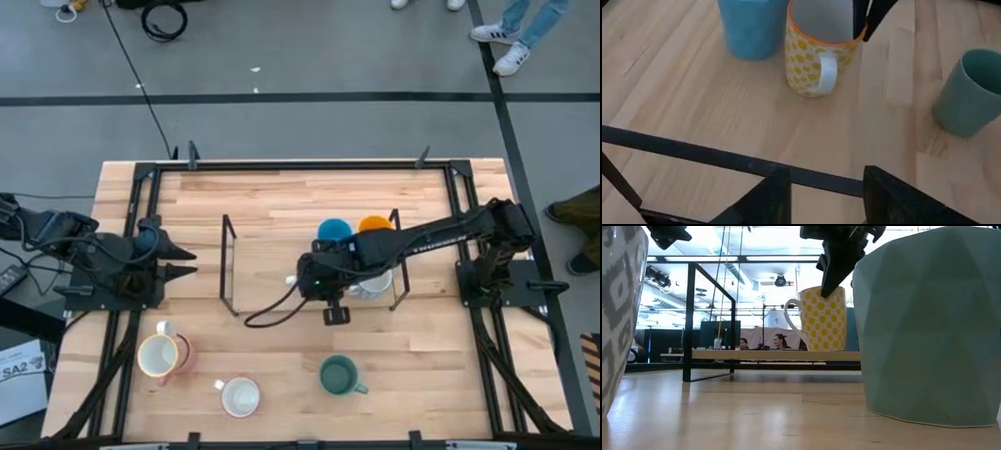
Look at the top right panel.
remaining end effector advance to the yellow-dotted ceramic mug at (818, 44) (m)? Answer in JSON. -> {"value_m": 0.229}
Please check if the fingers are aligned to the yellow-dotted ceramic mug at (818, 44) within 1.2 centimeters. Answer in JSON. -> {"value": false}
